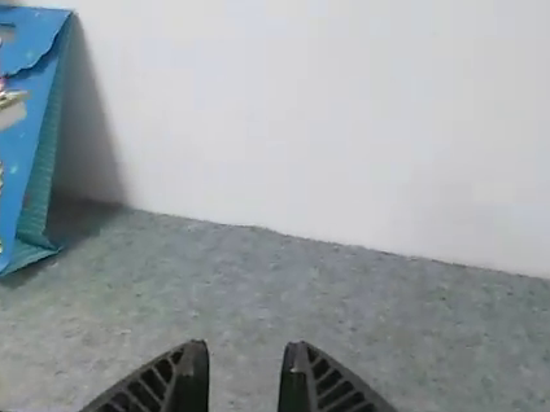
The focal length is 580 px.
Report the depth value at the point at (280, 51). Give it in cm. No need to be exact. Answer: 51
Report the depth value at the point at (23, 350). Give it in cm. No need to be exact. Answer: 47
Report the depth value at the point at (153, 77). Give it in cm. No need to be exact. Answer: 58
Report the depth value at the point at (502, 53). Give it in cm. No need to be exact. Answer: 43
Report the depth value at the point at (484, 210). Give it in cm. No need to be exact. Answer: 49
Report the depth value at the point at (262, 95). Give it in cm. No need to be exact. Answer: 54
